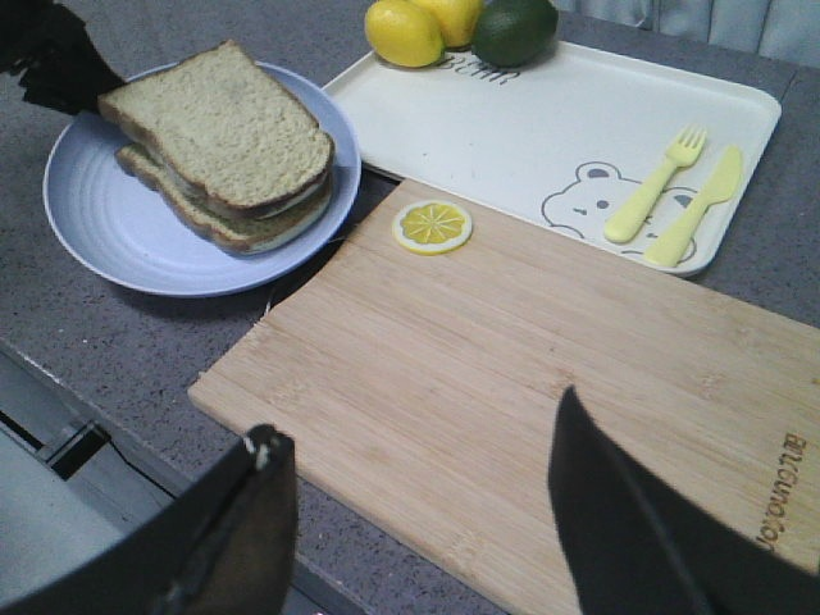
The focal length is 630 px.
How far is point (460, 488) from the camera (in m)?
0.33
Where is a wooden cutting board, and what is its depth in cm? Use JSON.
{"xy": [414, 372], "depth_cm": 37.8}
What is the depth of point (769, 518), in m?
0.31
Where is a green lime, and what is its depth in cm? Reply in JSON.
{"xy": [514, 28], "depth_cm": 59.5}
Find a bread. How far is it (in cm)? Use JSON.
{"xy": [244, 147], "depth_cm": 44.8}
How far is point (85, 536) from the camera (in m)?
1.18
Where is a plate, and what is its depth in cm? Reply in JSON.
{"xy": [118, 227], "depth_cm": 48.4}
